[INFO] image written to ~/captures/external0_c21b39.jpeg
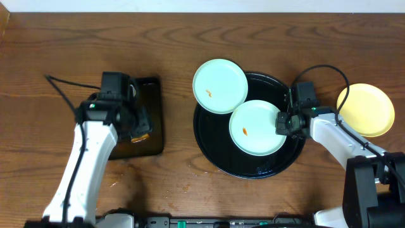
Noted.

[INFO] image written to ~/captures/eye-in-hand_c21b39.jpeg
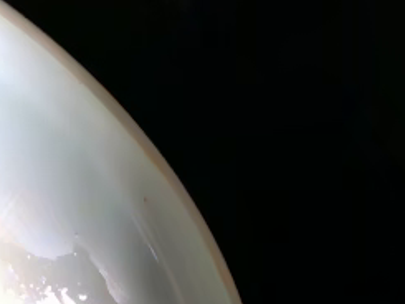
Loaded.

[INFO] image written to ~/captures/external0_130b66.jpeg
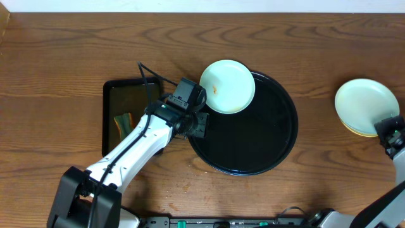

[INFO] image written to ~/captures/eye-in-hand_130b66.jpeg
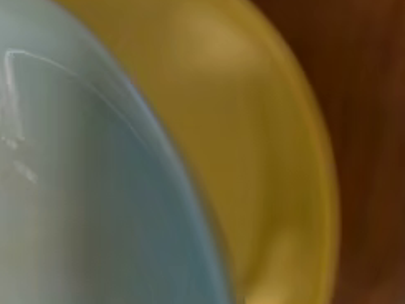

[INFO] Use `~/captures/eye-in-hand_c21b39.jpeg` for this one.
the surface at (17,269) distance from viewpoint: 0.107 metres
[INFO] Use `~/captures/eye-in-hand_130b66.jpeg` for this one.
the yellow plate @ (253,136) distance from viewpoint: 0.171 metres
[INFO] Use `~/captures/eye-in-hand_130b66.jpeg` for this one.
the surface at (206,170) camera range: 0.177 metres
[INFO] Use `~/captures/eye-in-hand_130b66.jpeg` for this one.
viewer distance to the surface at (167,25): 0.180 metres
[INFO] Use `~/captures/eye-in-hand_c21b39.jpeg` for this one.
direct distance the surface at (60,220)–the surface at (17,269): 0.014 metres
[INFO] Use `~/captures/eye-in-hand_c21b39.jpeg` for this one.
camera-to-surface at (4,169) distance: 0.104 metres
